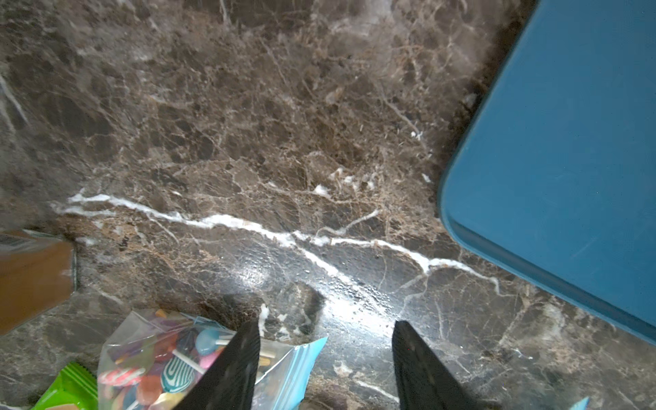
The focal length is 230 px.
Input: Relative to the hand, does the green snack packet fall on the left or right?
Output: left
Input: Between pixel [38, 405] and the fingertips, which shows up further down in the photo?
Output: pixel [38, 405]
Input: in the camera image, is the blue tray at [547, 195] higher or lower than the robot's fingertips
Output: higher
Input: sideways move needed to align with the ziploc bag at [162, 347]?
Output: left by 4.0 inches
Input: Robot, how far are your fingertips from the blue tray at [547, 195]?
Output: 6.6 inches
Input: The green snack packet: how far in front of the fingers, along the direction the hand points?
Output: 1.2 inches
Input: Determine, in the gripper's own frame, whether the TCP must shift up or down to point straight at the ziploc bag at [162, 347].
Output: down
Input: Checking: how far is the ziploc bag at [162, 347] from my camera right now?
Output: 5.6 inches
